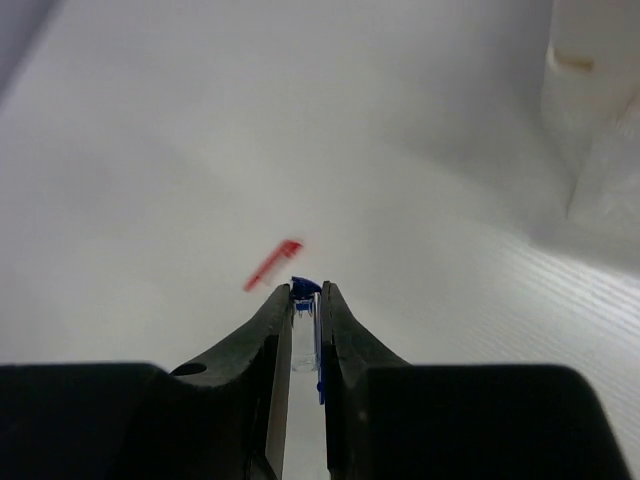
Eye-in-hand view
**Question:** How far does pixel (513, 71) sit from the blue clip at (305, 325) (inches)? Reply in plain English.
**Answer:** Between the blue clip at (305, 325) and pixel (513, 71), the distance is 8.5in.

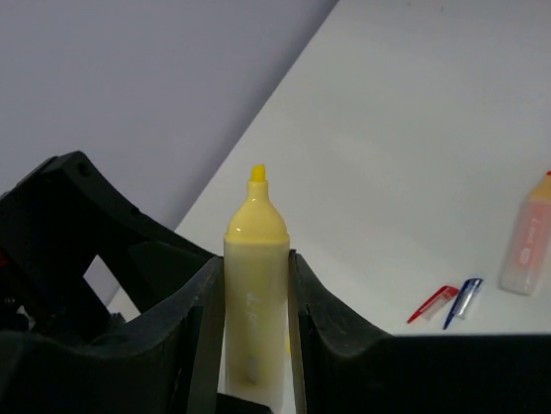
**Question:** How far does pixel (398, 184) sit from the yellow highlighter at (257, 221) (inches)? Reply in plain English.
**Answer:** Between the yellow highlighter at (257, 221) and pixel (398, 184), the distance is 11.9in.

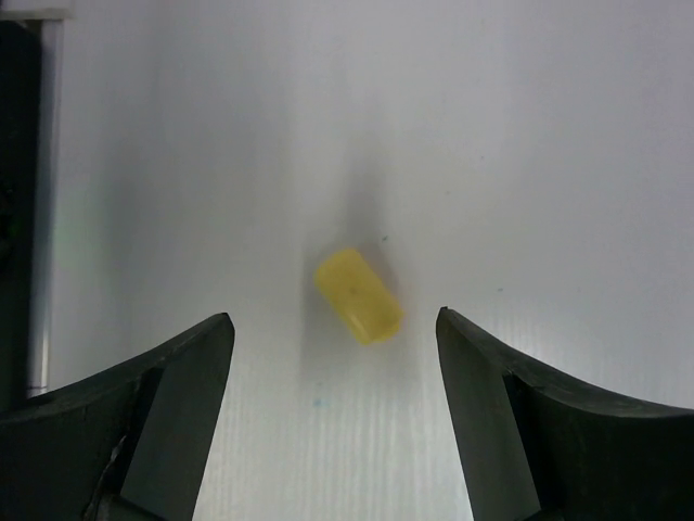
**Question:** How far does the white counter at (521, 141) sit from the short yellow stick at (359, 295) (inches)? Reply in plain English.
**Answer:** Between the short yellow stick at (359, 295) and the white counter at (521, 141), the distance is 4.1in.

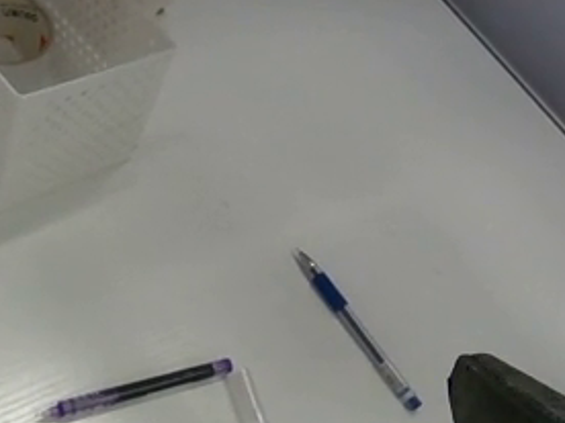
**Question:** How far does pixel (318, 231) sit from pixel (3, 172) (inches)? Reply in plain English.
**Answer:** Between pixel (3, 172) and pixel (318, 231), the distance is 9.3in.

